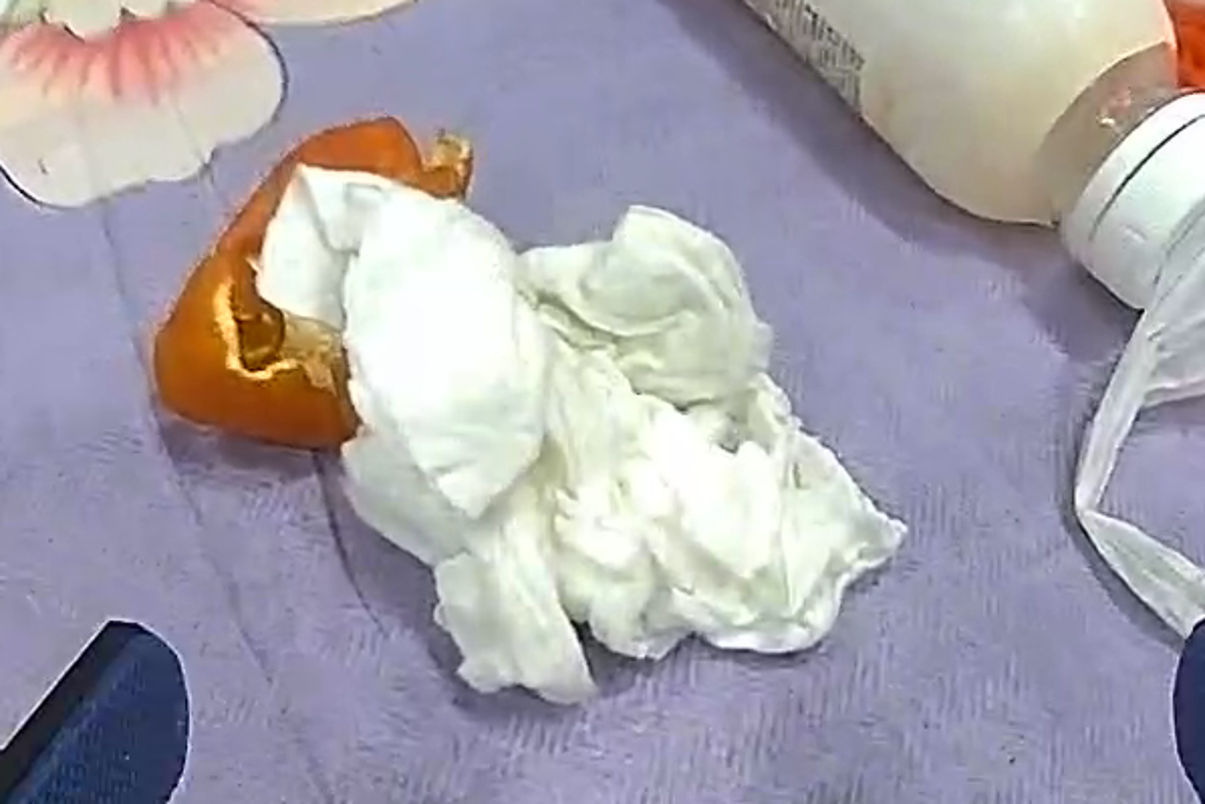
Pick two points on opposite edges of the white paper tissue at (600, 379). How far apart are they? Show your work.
Physical size: about 5.7 cm
Endpoints: (369, 523), (746, 289)
Size in the image = sqrt((746 - 369)^2 + (523 - 289)^2) = 444 px
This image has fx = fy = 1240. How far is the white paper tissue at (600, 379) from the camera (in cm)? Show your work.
Distance from the camera = focal length * physical size / size in the image = 1240 * 5.7 / 444 = 15.9 cm
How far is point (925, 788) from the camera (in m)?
0.161
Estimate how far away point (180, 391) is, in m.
0.169
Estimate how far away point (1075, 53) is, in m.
0.209
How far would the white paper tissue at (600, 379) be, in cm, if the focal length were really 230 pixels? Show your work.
Distance from the camera = focal length * physical size / size in the image = 230 * 5.7 / 444 = 3.0 cm
